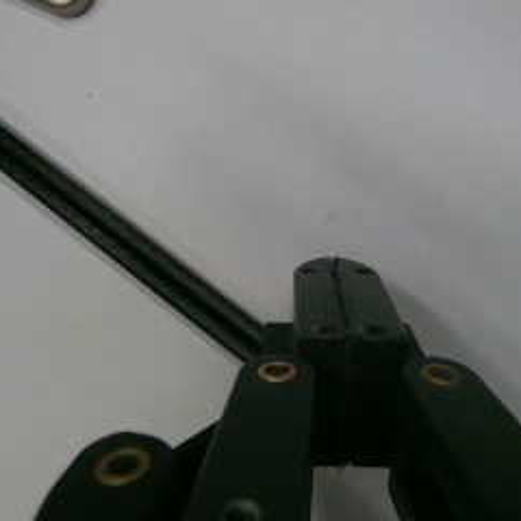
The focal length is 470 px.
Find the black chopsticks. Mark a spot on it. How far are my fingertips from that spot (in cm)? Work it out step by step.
Where the fingertips would meet: at (321, 288), depth ≈ 11.2 cm
Black chopsticks: at (44, 183), depth ≈ 12.9 cm
Forward = object depth − fingertip depth = 12.9 − 11.2 = 1.7 cm
Right of the fingertips ≈ -7.4 cm
Down from the fingertips ≈ -2.8 cm
Total distance = √(forward² + right² + down²) = √(1.7² + (-7.4)² + (-2.8)²) = 8.1 cm
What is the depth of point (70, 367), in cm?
11.0
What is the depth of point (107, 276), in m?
0.117
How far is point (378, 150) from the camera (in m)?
0.131
